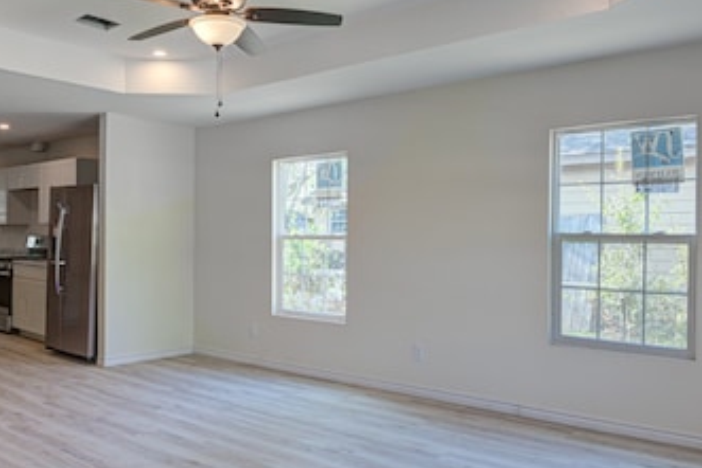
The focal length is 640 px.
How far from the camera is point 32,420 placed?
4199 mm

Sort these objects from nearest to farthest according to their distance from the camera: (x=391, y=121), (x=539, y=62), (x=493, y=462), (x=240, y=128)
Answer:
1. (x=493, y=462)
2. (x=539, y=62)
3. (x=391, y=121)
4. (x=240, y=128)

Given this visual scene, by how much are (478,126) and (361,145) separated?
1057 mm

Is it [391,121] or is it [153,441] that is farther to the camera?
[391,121]

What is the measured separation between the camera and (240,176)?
630 centimetres

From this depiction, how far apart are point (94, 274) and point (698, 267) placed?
493 centimetres

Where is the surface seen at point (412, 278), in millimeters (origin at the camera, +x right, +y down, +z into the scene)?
(467, 353, 5132)

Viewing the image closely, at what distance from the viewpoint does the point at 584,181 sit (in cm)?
448

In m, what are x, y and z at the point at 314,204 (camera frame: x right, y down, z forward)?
(-0.35, -0.27, 5.83)

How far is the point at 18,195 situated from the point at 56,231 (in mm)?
2323

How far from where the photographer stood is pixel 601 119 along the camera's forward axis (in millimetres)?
4330

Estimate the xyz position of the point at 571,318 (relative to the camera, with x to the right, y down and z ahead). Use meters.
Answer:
(1.47, 0.57, 4.48)

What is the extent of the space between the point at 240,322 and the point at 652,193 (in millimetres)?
3822

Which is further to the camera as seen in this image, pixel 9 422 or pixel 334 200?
pixel 334 200

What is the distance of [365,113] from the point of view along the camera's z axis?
541 centimetres

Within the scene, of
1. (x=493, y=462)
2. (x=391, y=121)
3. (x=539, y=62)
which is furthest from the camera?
(x=391, y=121)

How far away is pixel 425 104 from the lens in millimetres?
5069

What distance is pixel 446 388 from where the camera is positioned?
495 cm

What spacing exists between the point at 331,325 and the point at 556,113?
2.53 meters

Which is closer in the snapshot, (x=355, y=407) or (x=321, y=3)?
(x=321, y=3)

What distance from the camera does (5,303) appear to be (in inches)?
300

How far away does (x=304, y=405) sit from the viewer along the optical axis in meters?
4.77

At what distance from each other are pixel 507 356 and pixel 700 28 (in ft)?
7.81
